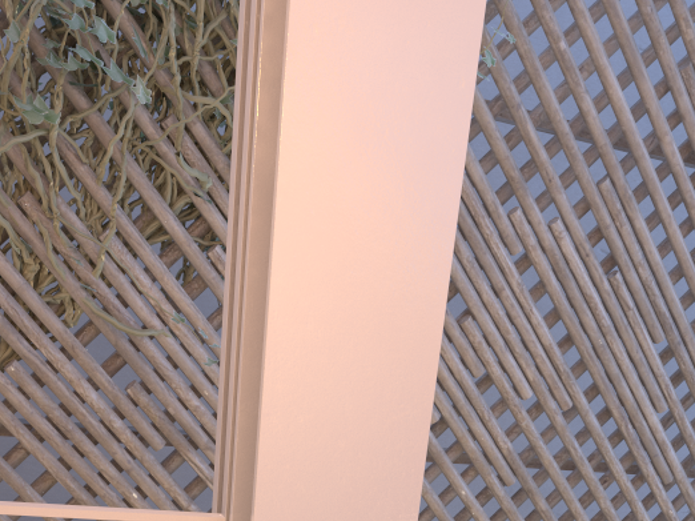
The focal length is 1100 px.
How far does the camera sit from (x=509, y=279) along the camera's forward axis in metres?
2.86

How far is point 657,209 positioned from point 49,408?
1.58 metres

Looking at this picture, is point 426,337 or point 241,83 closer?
point 426,337

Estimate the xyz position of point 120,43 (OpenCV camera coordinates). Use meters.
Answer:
(-0.42, -0.36, 2.50)

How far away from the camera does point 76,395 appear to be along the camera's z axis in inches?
98.6

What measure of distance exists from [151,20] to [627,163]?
120 centimetres

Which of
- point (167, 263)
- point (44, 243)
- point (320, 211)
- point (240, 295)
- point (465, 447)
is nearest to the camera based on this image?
point (320, 211)

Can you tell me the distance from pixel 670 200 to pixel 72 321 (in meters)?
1.55

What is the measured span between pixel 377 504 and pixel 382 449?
0.05 metres

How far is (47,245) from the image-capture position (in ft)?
7.89

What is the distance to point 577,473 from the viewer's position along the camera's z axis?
305cm

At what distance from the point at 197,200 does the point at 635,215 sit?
1.11 meters

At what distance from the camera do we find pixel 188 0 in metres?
2.52

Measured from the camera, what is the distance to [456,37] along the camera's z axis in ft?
3.20

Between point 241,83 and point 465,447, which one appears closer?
point 241,83

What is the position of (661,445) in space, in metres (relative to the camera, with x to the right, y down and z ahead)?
(0.86, 0.45, 3.09)

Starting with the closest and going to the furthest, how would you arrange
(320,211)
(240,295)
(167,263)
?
(320,211) < (240,295) < (167,263)

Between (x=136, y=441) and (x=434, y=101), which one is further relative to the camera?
(x=136, y=441)

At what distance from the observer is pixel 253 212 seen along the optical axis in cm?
101

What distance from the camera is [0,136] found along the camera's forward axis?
2.36m

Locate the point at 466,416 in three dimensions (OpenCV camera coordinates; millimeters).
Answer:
(288, 346, 2827)

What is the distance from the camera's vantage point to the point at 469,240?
9.22 ft

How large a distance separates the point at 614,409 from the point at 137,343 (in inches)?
49.8
